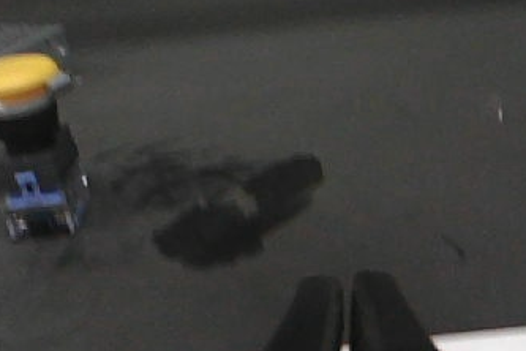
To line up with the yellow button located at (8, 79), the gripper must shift left.
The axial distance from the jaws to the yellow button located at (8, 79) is 0.23 metres.
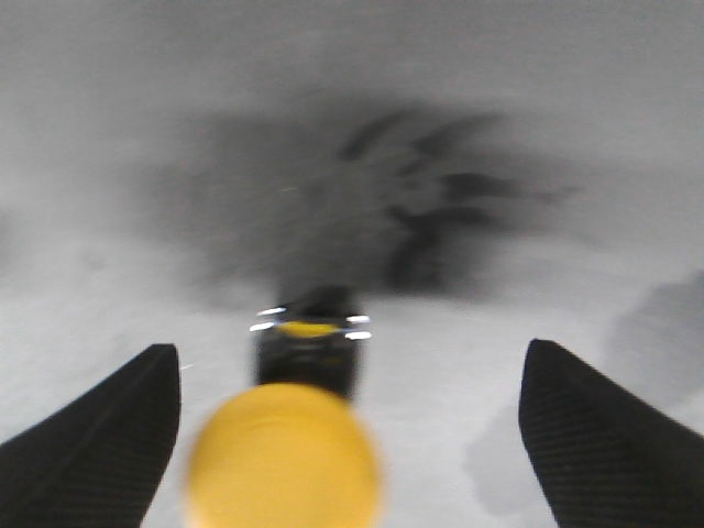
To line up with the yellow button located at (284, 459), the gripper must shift left.
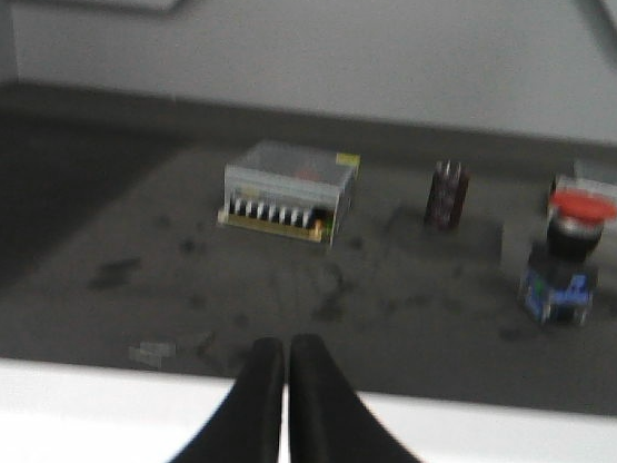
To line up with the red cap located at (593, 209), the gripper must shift right.
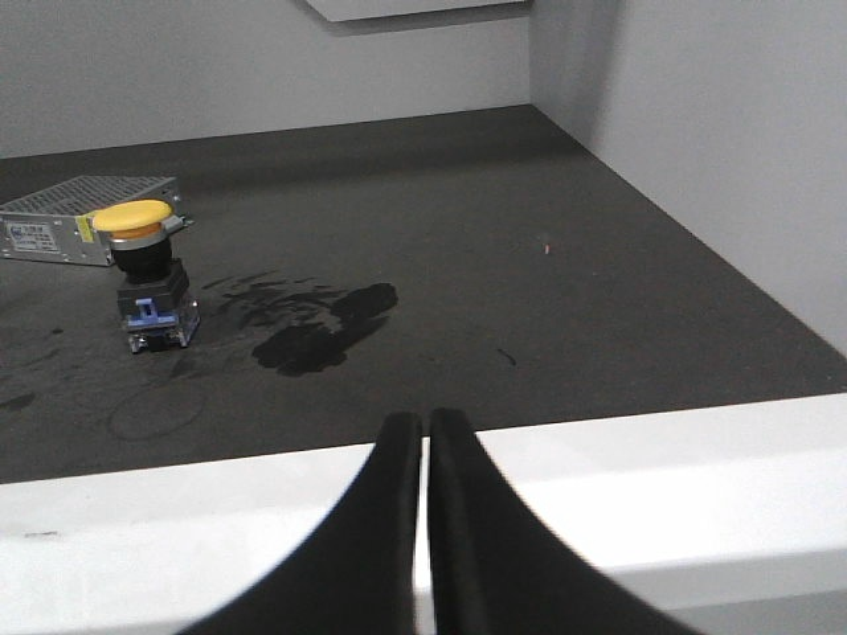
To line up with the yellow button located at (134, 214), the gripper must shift left.
